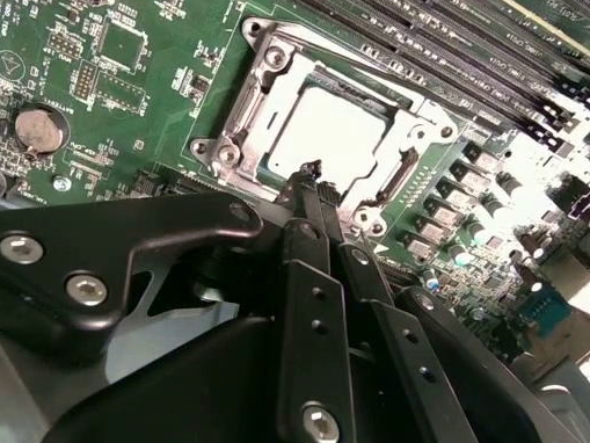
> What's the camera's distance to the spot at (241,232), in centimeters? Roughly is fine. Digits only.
11
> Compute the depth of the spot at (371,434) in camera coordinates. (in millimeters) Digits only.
74
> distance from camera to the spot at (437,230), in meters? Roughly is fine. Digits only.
0.23
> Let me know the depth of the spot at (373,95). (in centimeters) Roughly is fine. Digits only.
19
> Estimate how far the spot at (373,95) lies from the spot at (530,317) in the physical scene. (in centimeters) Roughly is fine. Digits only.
16
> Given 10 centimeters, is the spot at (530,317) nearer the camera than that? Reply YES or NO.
NO
